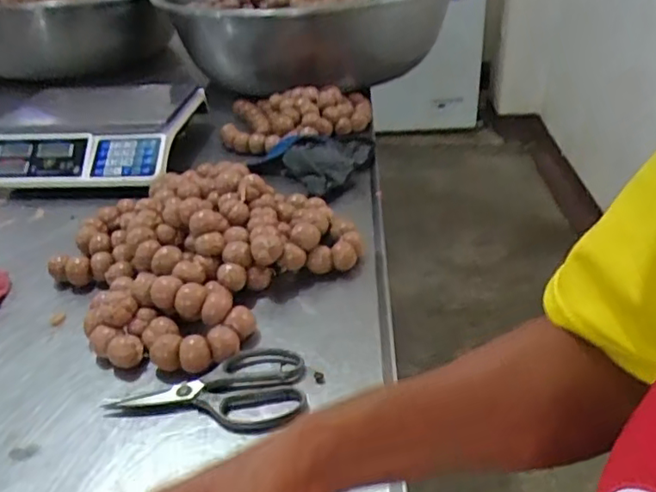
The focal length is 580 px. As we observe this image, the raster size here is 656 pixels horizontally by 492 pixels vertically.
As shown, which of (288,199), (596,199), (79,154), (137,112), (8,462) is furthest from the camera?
(596,199)

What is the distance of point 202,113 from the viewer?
1.13 m

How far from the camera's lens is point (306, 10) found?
1.09m

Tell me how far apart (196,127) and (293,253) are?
52.5cm

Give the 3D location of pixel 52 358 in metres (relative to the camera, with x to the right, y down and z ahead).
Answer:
(-0.311, 0.127, 0.661)

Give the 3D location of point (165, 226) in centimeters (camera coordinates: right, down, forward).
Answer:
(-21.0, -2.5, 75.7)

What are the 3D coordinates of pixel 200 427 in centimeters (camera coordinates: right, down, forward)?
(-12.4, 17.6, 56.7)

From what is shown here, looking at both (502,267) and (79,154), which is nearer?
(79,154)

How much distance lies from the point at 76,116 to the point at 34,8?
0.27 metres

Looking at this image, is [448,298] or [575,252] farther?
[448,298]

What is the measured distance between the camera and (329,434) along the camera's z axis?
323mm

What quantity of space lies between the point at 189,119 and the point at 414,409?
91.2 centimetres

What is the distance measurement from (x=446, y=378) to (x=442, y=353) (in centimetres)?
136.9

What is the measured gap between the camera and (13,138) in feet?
3.07

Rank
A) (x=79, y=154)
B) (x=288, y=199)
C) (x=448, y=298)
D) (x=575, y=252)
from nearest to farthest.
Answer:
(x=575, y=252) → (x=288, y=199) → (x=79, y=154) → (x=448, y=298)

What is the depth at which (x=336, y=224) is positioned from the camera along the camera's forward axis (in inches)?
32.14

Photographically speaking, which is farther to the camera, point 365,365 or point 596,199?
point 596,199

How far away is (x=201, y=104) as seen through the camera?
3.654ft

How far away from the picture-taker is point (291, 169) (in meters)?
0.97

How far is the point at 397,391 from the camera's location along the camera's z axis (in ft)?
1.15

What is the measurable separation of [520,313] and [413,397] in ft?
5.19

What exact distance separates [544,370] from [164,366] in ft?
1.35

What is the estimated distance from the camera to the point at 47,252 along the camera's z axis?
0.86 metres
